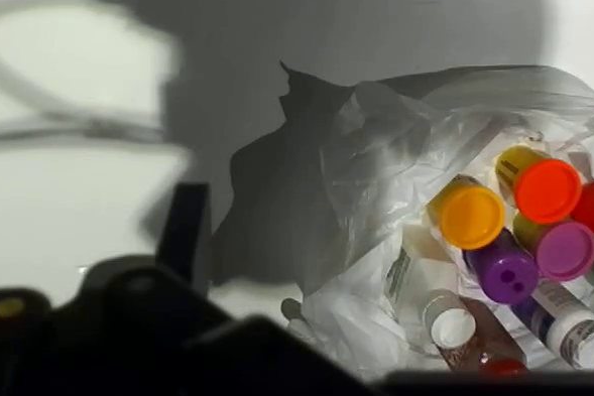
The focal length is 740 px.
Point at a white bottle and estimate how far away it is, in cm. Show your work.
Position in the image: (553, 311)
Edge pixels: (548, 347), (585, 307)
Apparent span = sqrt((585 - 548)**2 + (347 - 307)**2) = 54 px
Actual span ~ 4.5 cm
Depth = focal length * actual span / apparent span = 740 * 4.5 / 54 = 61.7 cm
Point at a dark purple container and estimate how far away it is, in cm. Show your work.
Position in the image: (503, 266)
Edge pixels: (489, 244), (523, 300)
Apparent span = sqrt((523 - 489)**2 + (300 - 244)**2) = 66 px
Actual span ~ 5.6 cm
Depth = focal length * actual span / apparent span = 740 * 5.6 / 66 = 62.8 cm
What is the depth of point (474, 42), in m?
0.57
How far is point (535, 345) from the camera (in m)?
0.64
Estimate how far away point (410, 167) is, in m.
0.50
